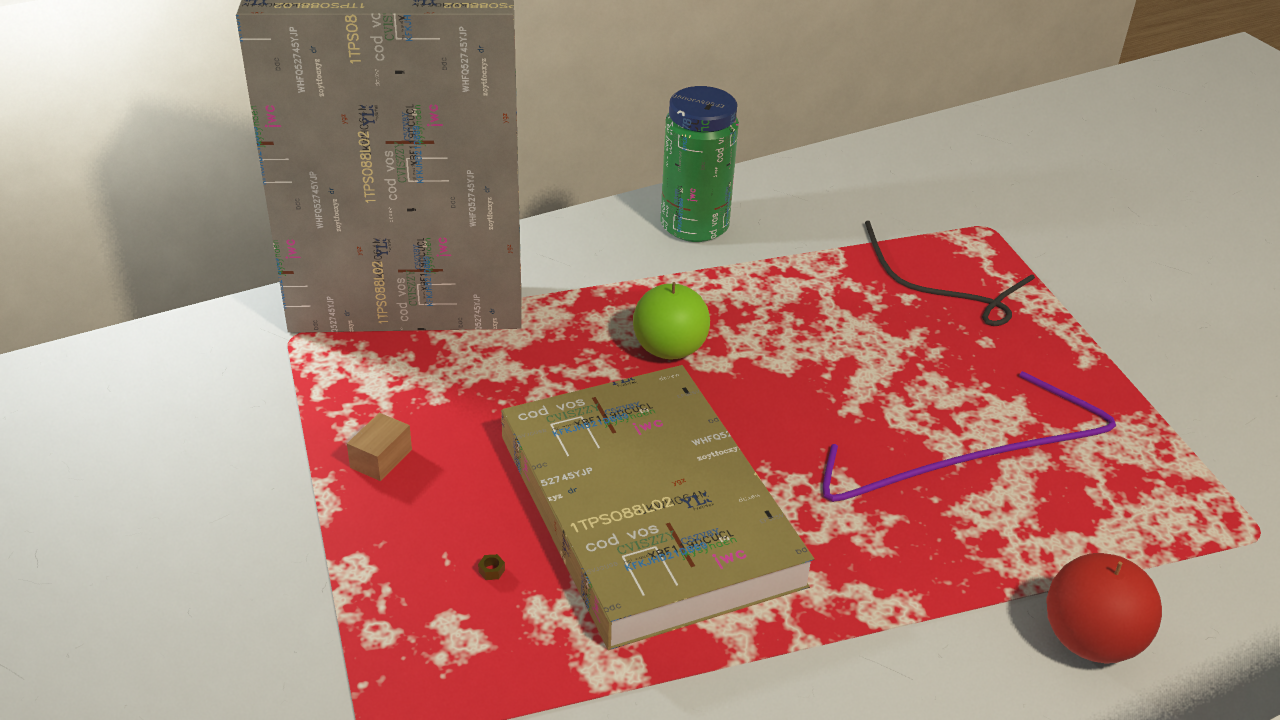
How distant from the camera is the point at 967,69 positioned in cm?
174.5

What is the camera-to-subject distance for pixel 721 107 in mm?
1213

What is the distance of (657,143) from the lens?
157.1 centimetres

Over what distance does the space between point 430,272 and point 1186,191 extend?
0.771 meters

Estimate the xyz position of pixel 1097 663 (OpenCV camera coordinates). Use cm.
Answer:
(30.6, 20.3, 92.0)

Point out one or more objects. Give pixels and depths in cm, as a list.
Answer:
- block (379, 446): 101.9 cm
- jar (699, 163): 122.4 cm

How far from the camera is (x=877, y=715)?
2.891ft

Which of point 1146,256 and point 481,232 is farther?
point 1146,256

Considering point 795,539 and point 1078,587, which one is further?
point 795,539

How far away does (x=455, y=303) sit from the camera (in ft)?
3.774

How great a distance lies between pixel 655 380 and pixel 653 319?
5.8cm

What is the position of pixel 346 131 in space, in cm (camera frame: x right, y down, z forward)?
(-22.2, -17.3, 104.0)

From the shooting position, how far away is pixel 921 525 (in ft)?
3.315

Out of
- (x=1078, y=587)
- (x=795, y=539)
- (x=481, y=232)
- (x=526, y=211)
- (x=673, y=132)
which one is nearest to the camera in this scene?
(x=1078, y=587)

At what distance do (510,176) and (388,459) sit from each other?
0.239m

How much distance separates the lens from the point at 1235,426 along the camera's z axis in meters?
1.110

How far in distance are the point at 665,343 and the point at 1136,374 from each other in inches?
15.72

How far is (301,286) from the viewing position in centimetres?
112.8
